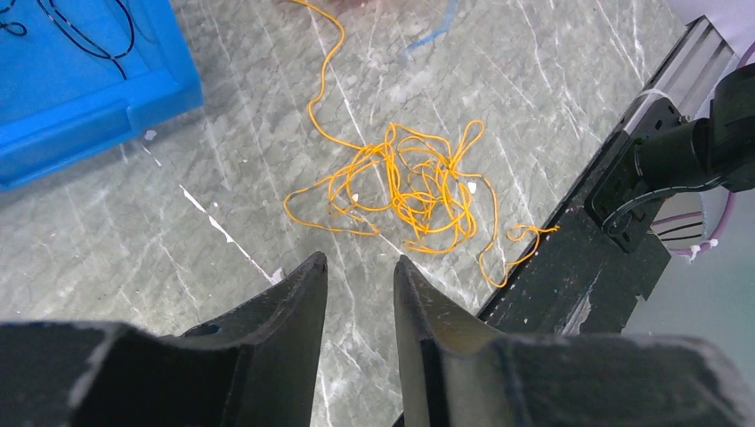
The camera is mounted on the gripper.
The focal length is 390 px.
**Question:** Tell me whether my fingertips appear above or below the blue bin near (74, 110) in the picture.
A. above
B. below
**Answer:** B. below

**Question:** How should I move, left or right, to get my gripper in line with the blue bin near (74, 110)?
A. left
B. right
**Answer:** A. left

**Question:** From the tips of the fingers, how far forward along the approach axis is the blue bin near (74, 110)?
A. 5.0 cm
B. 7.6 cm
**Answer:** B. 7.6 cm

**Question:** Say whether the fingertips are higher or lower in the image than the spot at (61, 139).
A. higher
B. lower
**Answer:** B. lower

